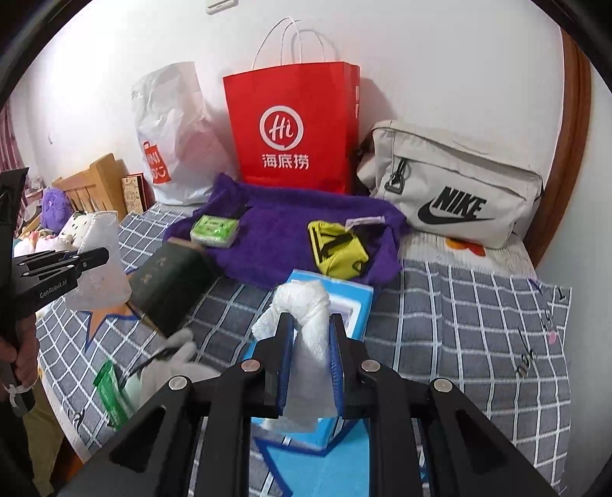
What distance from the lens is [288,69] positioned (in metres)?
0.307

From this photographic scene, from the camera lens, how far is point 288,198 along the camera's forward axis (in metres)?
0.450

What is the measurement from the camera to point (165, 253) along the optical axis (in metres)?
0.284

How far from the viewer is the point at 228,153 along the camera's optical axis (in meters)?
0.486

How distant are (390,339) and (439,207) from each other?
9.11 inches

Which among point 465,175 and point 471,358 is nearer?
point 471,358

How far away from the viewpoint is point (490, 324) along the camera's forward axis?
0.232 meters

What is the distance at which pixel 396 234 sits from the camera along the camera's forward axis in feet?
1.095

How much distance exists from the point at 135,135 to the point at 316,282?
3.014ft

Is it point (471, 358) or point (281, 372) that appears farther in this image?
point (471, 358)

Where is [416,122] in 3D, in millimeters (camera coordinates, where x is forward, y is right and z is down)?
(394, 220, -257)

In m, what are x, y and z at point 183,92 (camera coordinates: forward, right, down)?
(0.331, -0.232, -0.297)

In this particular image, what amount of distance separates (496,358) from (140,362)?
441 mm

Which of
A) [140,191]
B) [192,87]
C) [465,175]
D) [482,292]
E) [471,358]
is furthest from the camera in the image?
[140,191]

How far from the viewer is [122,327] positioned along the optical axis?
0.258 m

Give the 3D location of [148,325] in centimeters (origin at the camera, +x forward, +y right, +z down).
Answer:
(26.5, -22.0, 10.5)

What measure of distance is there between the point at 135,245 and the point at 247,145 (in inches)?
12.36

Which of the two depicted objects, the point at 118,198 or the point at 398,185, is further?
the point at 118,198

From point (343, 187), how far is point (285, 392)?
392 mm

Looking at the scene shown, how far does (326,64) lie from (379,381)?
1.310 feet

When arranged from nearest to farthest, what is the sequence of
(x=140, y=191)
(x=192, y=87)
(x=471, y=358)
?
(x=471, y=358)
(x=192, y=87)
(x=140, y=191)

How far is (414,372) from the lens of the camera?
20.1cm

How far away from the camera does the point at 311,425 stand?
0.273 feet
